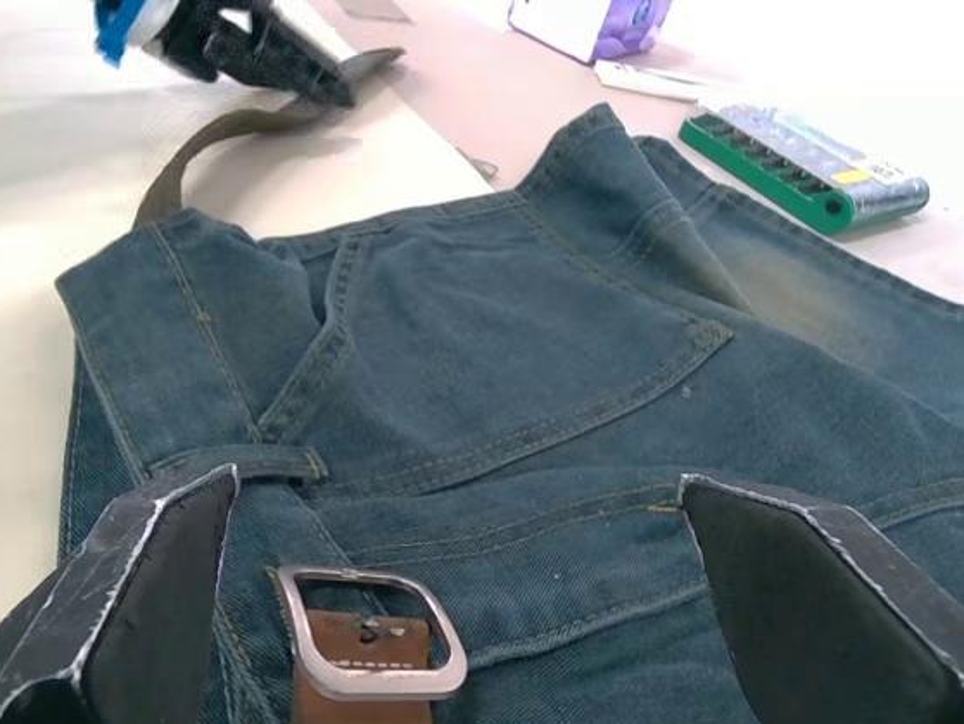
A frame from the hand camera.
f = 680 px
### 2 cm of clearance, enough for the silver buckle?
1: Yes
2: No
2

